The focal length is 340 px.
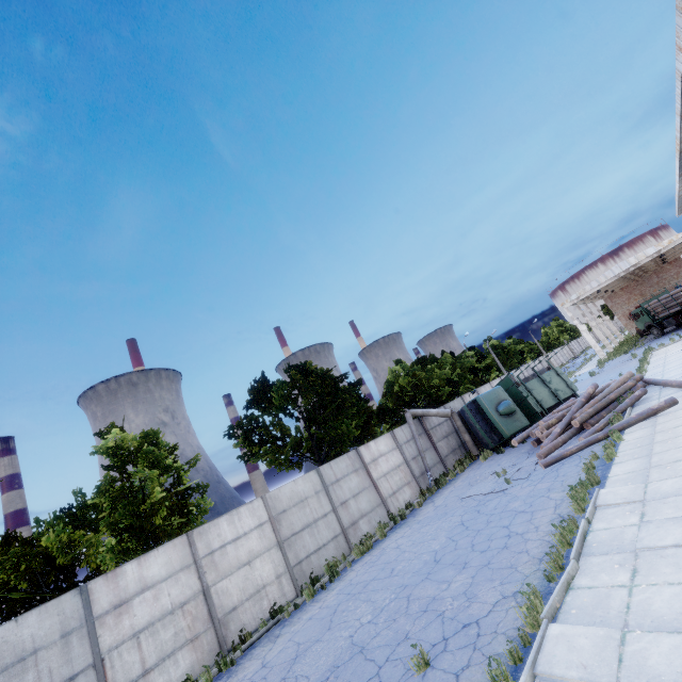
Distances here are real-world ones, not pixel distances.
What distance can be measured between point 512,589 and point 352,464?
425 inches

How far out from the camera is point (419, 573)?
9477mm

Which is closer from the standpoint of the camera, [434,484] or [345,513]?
[345,513]

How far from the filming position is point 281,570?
12.6 meters

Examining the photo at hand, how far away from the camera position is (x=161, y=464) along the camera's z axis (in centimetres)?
1404

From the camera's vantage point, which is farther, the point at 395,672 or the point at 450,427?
the point at 450,427

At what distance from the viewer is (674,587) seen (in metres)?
4.96

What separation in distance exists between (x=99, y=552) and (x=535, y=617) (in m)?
14.6

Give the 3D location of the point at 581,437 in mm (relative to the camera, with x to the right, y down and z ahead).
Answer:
(9502, 3814, 13484)

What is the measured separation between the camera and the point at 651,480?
8.27m

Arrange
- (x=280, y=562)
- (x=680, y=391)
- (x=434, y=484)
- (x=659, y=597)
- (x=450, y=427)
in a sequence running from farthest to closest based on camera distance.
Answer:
(x=450, y=427)
(x=434, y=484)
(x=680, y=391)
(x=280, y=562)
(x=659, y=597)

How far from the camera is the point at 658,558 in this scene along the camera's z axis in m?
5.66

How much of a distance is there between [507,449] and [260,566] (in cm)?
1457

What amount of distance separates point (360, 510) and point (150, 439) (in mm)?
9930

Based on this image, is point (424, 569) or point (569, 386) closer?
point (424, 569)

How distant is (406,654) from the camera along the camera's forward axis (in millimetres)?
6406

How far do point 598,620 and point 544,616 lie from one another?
2.42 ft

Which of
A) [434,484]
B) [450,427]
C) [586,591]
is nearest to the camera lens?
[586,591]

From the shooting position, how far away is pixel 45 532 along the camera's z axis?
46.8ft

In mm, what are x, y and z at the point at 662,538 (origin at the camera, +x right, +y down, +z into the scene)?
(5697, 3505, 6047)

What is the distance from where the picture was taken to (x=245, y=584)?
38.4 ft

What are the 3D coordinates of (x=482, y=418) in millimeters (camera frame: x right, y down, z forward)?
(8650, 4733, 20891)

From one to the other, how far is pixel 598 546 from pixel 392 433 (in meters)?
13.3
